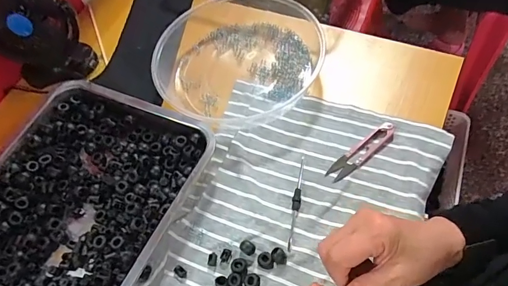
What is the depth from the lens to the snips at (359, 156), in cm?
46.9
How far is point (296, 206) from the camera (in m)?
0.444
